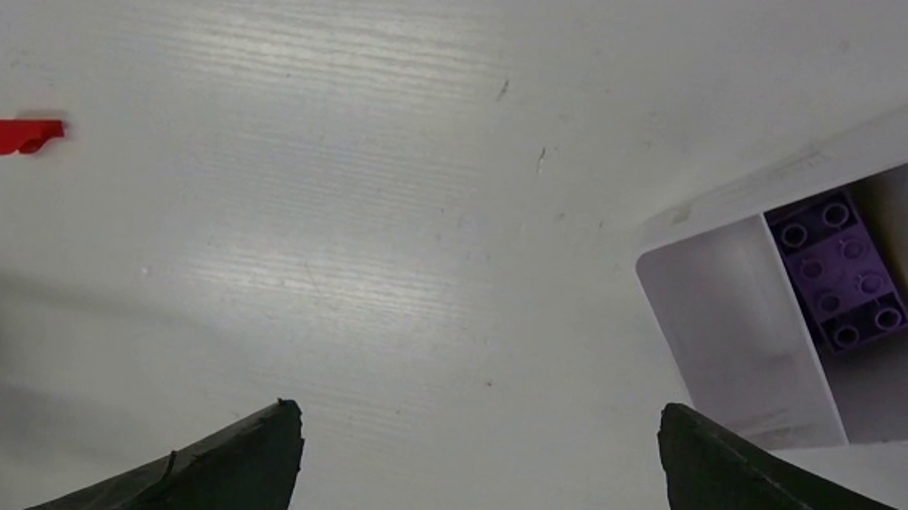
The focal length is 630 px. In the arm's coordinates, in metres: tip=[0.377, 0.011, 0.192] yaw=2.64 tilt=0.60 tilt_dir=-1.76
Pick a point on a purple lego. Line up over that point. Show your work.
Purple lego: at (843, 284)
Spot straight below the gripper: (564, 268)
Gap right in the picture ≈ 0.118 m
Gap up in the picture ≈ 0.008 m, after correcting for the viewing angle (in raw pixels, the point is below the landing spot)
Picture right, in the arm's axes = (cos(yaw), sin(yaw)) = (cos(2.64), sin(2.64)) = (-0.877, 0.481)
Picture up, in the arm's axes = (-sin(yaw), cos(yaw)) = (-0.481, -0.877)
Move = gap right × picture right + gap up × picture up = 0.118 × (-0.877, 0.481) + 0.008 × (-0.481, -0.877) = (-0.107, 0.050) m
Target = tip + move = (0.377, 0.011) + (-0.107, 0.050) = (0.270, 0.061) m
Length of the move = √((-0.107)² + 0.050²) = 0.118 m
Already lined up (within 0.02 m)? 0.118 ≥ 0.02, so no
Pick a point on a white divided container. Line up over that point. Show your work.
White divided container: at (754, 372)
Spot straight below the gripper: (564, 268)
Gap right in the picture ≈ 0.086 m
Gap up in the picture ≈ -0.028 m
Picture right, in the arm's axes = (cos(yaw), sin(yaw)) = (cos(2.64), sin(2.64)) = (-0.877, 0.481)
Picture up, in the arm's axes = (-sin(yaw), cos(yaw)) = (-0.481, -0.877)
Move = gap right × picture right + gap up × picture up = 0.086 × (-0.877, 0.481) + (-0.028) × (-0.481, -0.877) = (-0.062, 0.066) m
Target = tip + move = (0.377, 0.011) + (-0.062, 0.066) = (0.315, 0.077) m
Length of the move = √((-0.062)² + 0.066²) = 0.091 m
Already lined up (within 0.02 m)? 0.091 ≥ 0.02, so no
